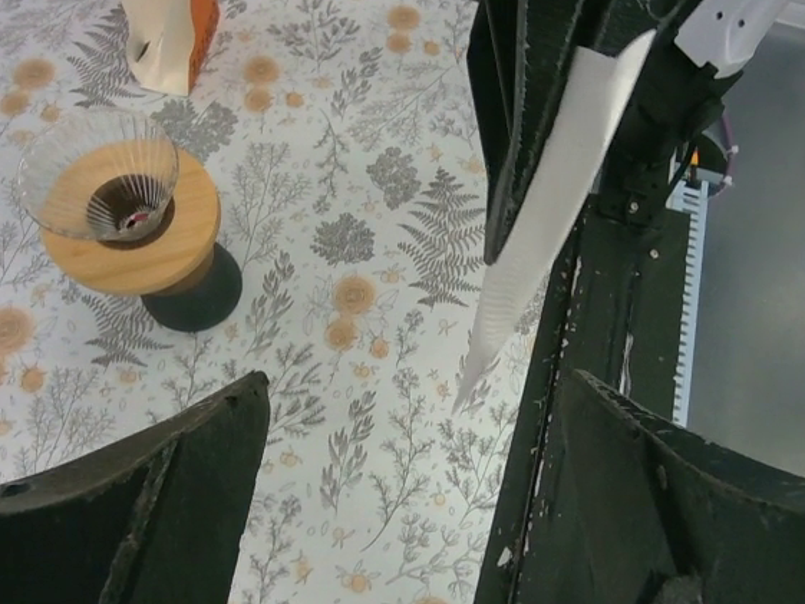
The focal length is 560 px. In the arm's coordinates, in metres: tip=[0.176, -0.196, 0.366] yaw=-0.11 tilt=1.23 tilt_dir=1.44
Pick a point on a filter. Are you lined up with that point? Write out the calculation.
Filter: at (96, 178)
Spot straight below the gripper: (399, 483)
Offset right in the picture ≈ -0.211 m
Offset up in the picture ≈ 0.190 m
Picture right, in the arm's axes = (cos(yaw), sin(yaw)) = (cos(-0.11), sin(-0.11)) = (0.994, -0.110)
Picture up, in the arm's axes = (-sin(yaw), cos(yaw)) = (0.110, 0.994)
Move = offset right × picture right + offset up × picture up = -0.211 × (0.994, -0.110) + 0.190 × (0.110, 0.994) = (-0.189, 0.212) m
Target = tip + move = (0.176, -0.196) + (-0.189, 0.212) = (-0.013, 0.016) m
Distance to move = √((-0.189)² + 0.212²) = 0.284 m
Lined up (within 0.02 m)? 0.284 ≥ 0.02, so no
